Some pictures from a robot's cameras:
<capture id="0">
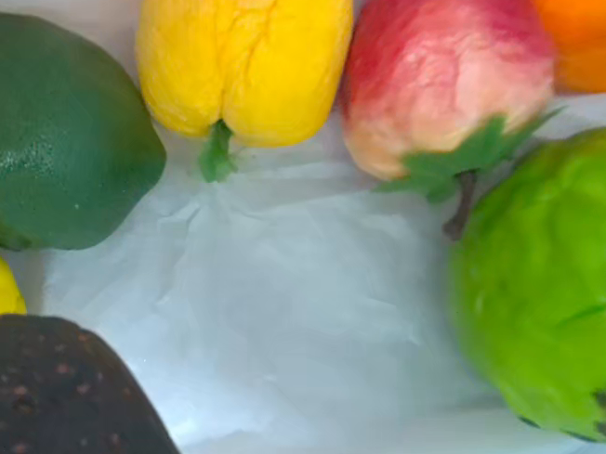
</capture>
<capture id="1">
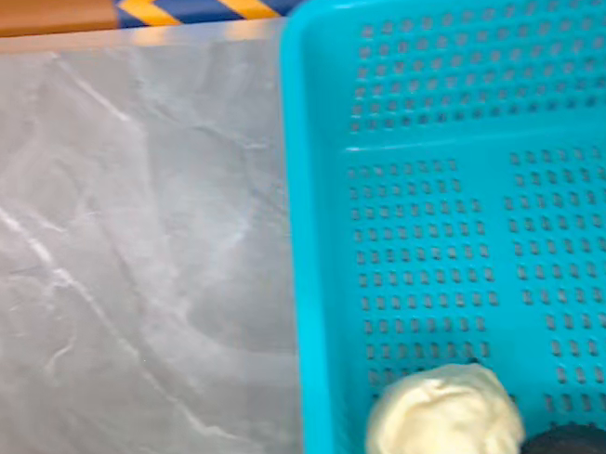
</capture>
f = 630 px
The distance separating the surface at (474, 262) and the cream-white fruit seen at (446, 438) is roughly 145 millimetres.
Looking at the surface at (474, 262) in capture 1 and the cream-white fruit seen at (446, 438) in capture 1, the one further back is the surface at (474, 262) in capture 1.
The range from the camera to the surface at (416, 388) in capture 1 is 355 millimetres.
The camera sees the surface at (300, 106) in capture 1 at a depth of 380 millimetres.
